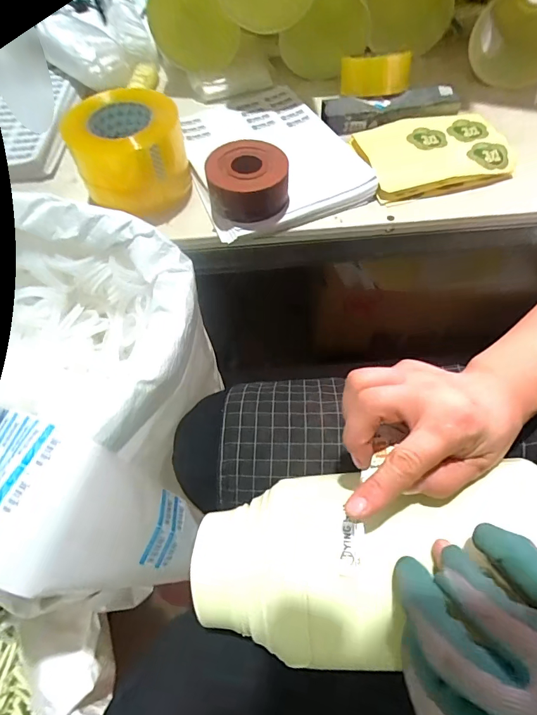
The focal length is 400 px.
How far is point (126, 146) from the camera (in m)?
0.452
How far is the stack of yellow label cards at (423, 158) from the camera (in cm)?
55.1
